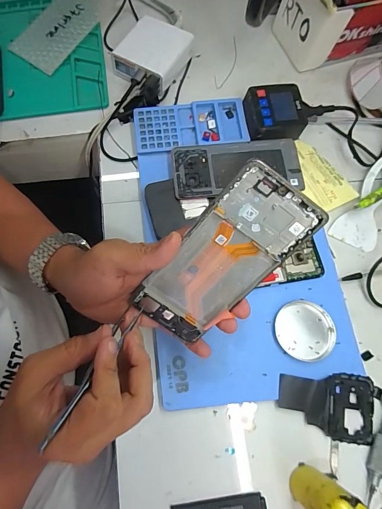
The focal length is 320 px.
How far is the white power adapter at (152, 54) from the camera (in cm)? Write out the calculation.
Endpoints: (120, 41), (185, 67)
True span: about 10.0 cm
Span in pixels = sqrt((185 - 120)^2 + (67 - 41)^2) = 70 px
Distance from the camera = focal length * true span / span in pixels = 320 * 10.0 / 70 = 45.7 cm
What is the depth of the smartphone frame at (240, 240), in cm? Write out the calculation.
Endpoints: (293, 186), (163, 328)
True span: about 15.9 cm
Span in pixels = sqrt((293 - 163)^2 + (328 - 186)^2) = 193 px
Distance from the camera = focal length * true span / span in pixels = 320 * 15.9 / 193 = 26.4 cm
